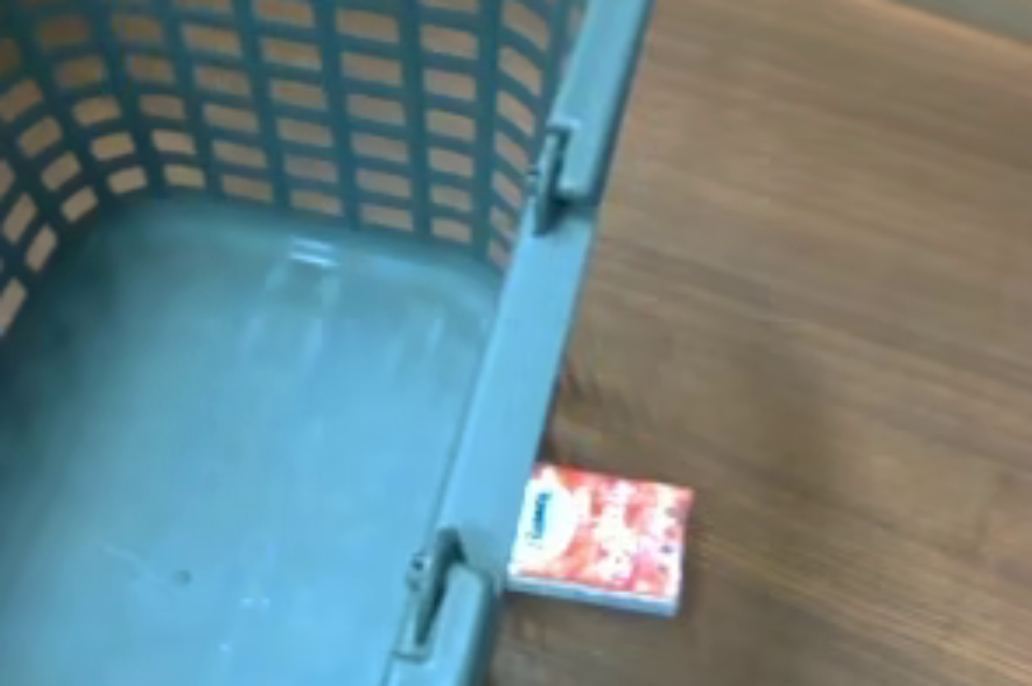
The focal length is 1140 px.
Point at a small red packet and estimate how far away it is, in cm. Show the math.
Pixel: (603, 523)
Edges: (591, 600), (611, 476)
Apparent size = √((611 − 591)² + (600 − 476)²) = 126 px
Actual size ≈ 5.2 cm
Depth = focal length × actual size / apparent size = 1140 × 5.2 / 126 = 47.0 cm
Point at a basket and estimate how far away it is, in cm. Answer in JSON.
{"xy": [29, 89], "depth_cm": 50.1}
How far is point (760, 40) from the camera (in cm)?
67.7
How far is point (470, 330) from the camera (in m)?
0.534
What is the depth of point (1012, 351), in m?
0.561
